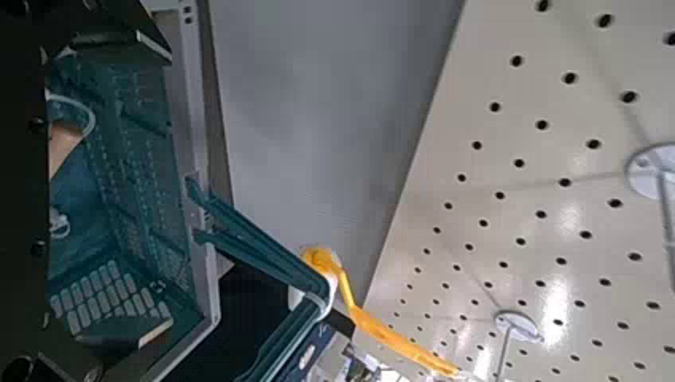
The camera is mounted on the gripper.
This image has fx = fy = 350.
the spot at pixel (193, 153)-to-spot at pixel (199, 261) depth gap - 7 cm
the spot at pixel (316, 194) compared to the spot at pixel (607, 21), nearer - the spot at pixel (607, 21)
the spot at pixel (565, 83) distance from viewpoint - 19 cm
